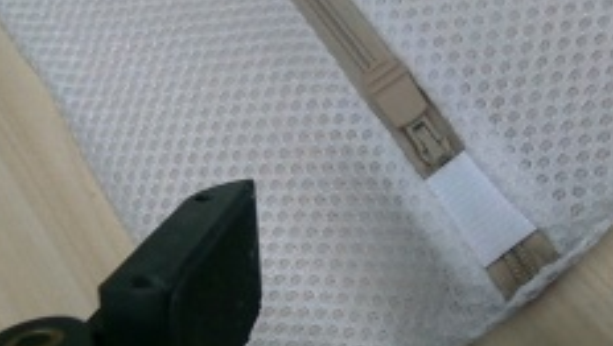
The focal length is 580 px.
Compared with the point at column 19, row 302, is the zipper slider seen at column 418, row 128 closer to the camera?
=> yes
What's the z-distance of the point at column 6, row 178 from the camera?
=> 7.2 in
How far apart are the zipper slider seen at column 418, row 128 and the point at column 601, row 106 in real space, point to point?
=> 1.7 in
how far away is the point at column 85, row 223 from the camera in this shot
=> 6.8 in
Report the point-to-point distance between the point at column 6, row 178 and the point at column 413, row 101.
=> 4.8 in
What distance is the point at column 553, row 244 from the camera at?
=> 4.9 in
